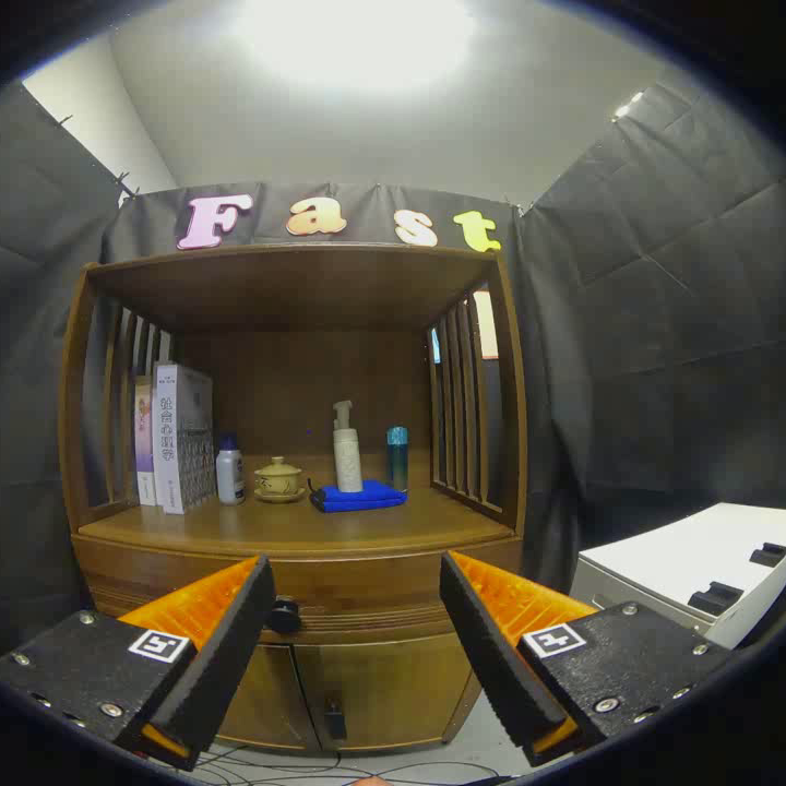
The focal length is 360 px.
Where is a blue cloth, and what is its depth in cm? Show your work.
Location: (378, 495)
Opposite edges: (313, 500), (399, 491)
Span in pixels = sqrt((399 - 313)^2 + (500 - 491)^2) = 86 px
True span: about 13.4 cm
Depth = focal length * true span / span in pixels = 360 * 13.4 / 86 = 56.1 cm
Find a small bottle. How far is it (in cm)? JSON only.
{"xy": [227, 462], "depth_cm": 54.6}
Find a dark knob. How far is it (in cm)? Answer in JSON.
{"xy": [281, 620], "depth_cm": 30.0}
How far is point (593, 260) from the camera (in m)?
0.95
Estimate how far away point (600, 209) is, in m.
0.86
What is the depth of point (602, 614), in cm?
6.1
